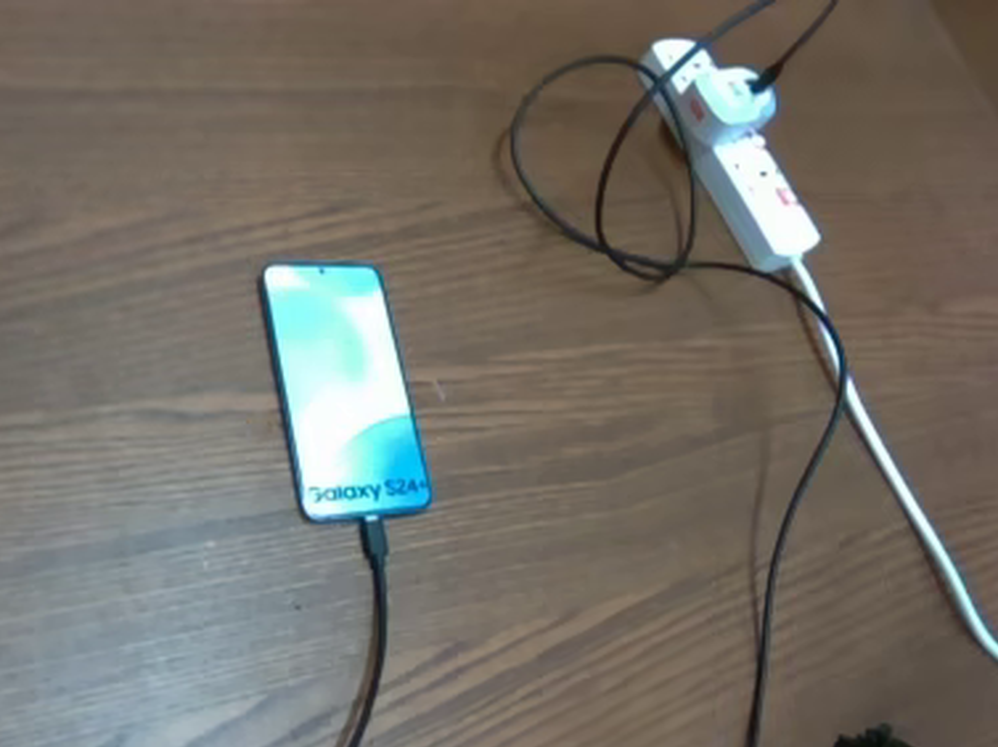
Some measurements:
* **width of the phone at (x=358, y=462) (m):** 0.075
